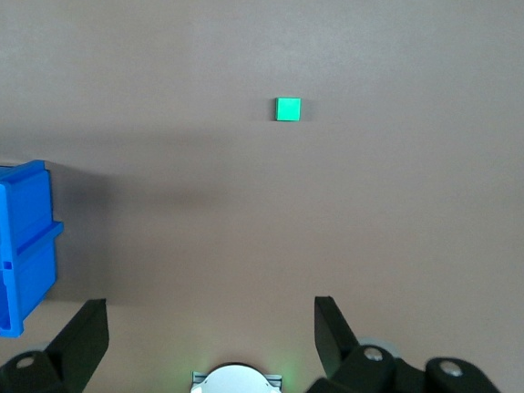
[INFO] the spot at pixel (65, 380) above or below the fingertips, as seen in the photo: below
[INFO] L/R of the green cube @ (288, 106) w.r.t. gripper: right
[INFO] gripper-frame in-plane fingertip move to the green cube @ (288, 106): right 10.0 cm; up 12.3 cm
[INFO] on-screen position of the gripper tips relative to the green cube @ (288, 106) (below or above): below
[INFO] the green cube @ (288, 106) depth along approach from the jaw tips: 41.2 cm
